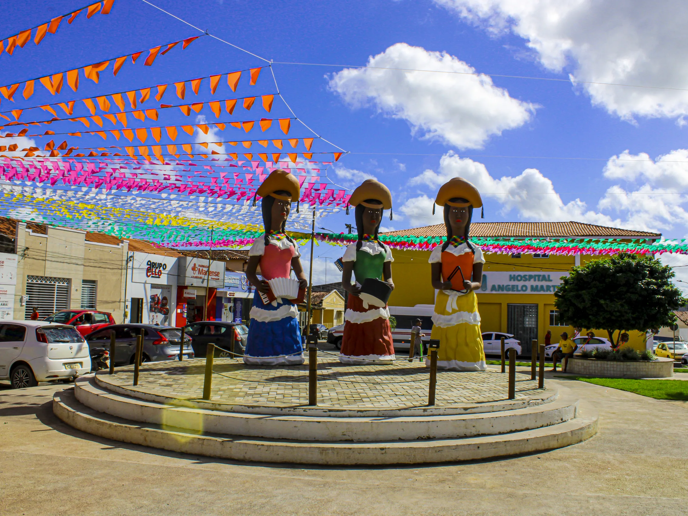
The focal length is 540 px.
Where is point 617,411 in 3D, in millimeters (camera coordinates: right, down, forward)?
(4859, 2734, 9533)

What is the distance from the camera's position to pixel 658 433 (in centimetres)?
770

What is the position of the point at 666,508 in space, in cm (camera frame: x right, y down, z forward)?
(277, 215, 459)

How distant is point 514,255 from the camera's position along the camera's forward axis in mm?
31517

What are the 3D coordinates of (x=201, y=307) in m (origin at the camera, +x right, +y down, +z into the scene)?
(-9.37, 3.29, 35.99)

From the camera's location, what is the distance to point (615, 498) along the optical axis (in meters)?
4.84

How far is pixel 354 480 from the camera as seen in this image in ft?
17.2

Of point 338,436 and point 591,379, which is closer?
point 338,436

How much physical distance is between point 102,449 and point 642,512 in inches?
221

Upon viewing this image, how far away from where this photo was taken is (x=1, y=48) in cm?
777

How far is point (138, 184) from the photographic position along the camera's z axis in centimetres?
1186

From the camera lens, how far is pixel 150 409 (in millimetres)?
6676

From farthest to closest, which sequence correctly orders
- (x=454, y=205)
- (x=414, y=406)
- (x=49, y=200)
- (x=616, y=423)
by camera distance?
(x=49, y=200) > (x=454, y=205) > (x=616, y=423) > (x=414, y=406)

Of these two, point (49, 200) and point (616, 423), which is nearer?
point (616, 423)

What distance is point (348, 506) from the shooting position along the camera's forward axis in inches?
178

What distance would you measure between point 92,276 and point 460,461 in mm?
25930

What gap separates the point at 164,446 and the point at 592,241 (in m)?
16.4

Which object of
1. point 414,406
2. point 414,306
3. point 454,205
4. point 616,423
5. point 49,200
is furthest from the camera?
point 414,306

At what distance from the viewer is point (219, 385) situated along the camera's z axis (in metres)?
7.83

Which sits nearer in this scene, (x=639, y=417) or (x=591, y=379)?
(x=639, y=417)

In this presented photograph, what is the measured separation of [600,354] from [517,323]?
44.6 feet

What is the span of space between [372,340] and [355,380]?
2.01 meters

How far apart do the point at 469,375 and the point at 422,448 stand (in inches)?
163
